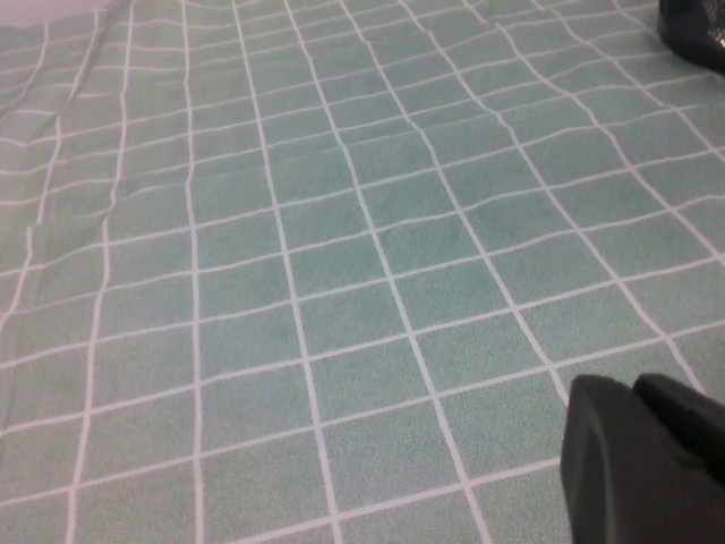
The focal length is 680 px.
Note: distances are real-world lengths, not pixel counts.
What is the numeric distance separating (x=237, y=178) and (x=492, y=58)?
202 millimetres

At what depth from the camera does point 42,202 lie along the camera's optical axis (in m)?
0.423

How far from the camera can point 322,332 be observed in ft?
1.002

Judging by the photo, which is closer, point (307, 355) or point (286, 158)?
point (307, 355)

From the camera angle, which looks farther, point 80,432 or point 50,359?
point 50,359

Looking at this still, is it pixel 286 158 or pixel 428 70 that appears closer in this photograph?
pixel 286 158

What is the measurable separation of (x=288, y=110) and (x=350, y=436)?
0.896 feet

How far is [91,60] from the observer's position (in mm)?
569

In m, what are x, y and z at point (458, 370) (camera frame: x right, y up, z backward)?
(0.041, -0.036, -0.278)

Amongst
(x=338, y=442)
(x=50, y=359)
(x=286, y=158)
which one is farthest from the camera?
(x=286, y=158)

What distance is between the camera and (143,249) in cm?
37.1

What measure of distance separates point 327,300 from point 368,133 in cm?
15.0

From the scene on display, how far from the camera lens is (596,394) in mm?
101

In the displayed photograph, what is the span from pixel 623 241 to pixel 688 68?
0.582 feet

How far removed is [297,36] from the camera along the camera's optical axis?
0.558 m

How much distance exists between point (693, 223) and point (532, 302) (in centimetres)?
9.0

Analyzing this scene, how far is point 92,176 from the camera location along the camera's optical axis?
1.432ft

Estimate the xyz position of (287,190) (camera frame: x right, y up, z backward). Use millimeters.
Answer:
(-41, 52, -394)

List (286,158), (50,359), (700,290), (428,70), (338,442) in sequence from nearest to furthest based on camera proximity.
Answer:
(338,442)
(700,290)
(50,359)
(286,158)
(428,70)

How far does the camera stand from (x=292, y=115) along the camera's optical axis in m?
0.461

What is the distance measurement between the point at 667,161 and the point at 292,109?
238 mm

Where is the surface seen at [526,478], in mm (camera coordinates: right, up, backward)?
(58, -68, -238)

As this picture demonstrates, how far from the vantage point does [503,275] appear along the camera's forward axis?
31.5cm
